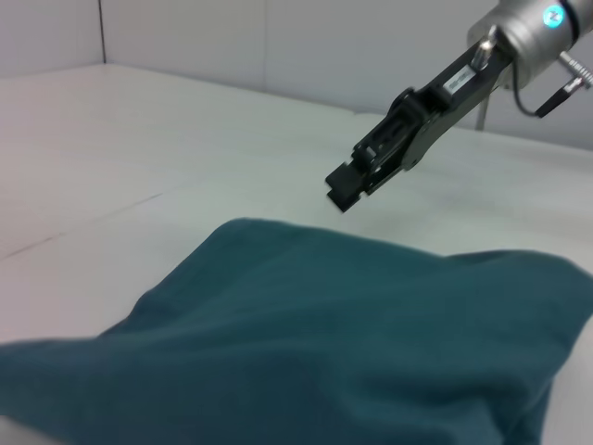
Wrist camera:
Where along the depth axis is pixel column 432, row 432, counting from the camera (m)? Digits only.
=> 0.270
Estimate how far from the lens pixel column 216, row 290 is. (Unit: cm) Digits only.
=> 39.3
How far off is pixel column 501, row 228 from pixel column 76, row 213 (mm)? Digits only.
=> 389
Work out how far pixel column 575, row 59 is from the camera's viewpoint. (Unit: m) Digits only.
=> 0.756
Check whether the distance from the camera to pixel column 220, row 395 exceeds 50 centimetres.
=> no
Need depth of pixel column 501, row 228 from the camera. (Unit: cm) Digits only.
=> 52.8
